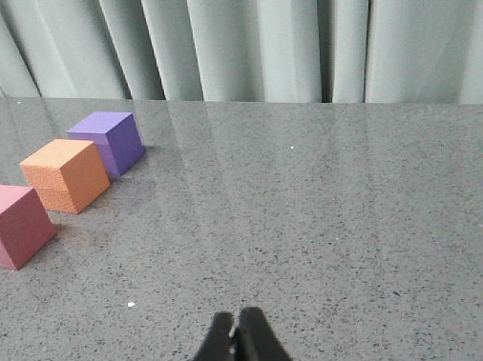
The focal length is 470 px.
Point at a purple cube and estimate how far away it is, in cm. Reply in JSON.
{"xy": [113, 130], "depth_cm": 56.6}
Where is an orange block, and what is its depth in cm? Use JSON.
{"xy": [66, 170], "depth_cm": 50.3}
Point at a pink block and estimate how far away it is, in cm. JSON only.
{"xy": [3, 226], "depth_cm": 43.7}
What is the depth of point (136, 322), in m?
0.38
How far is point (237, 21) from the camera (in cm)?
70.8
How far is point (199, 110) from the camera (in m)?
0.72
